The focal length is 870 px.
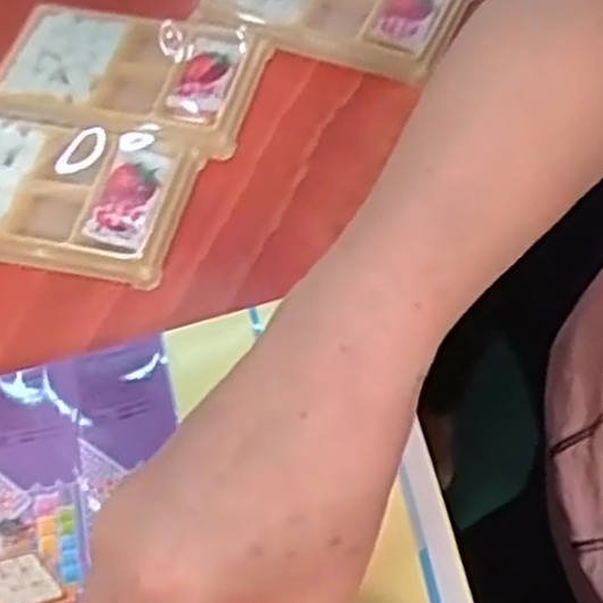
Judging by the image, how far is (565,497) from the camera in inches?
14.66

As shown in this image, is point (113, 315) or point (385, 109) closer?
point (113, 315)

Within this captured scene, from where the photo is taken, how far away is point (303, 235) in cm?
40.2

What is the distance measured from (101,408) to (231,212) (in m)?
0.115

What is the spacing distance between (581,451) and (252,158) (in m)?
0.204

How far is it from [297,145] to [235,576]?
9.82 inches

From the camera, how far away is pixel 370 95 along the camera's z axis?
1.446 feet

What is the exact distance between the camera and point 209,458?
239 mm

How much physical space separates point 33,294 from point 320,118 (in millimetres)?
164

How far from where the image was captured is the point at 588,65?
0.963 ft

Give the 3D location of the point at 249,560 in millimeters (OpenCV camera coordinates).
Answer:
(-14, 68, 227)

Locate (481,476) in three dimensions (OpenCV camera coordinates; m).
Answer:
(0.111, 0.109, 0.538)

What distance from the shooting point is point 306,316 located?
25.9 cm

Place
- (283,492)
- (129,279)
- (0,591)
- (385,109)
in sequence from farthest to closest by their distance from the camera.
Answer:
(385,109) → (129,279) → (0,591) → (283,492)

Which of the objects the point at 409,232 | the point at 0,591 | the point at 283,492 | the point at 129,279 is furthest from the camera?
the point at 129,279

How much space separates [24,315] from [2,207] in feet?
0.184

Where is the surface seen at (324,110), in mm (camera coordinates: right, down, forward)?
(12, -97, 440)

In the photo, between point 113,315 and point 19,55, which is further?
point 19,55

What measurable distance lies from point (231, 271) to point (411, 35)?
16.2 cm

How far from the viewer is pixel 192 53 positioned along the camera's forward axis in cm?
44.9

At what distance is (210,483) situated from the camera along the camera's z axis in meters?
0.235

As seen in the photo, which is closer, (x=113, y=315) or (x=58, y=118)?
(x=113, y=315)

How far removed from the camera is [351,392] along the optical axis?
238 mm
